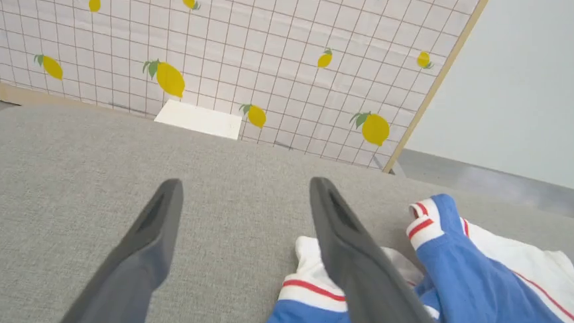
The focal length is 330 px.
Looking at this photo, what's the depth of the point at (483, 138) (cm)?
about 119.7 centimeters
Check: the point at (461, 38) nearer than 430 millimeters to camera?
no
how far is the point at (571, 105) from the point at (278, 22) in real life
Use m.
about 1.002 meters
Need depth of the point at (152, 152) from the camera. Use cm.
about 33.5 centimeters
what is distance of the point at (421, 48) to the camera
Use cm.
about 83.0 centimeters
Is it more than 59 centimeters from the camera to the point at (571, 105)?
yes
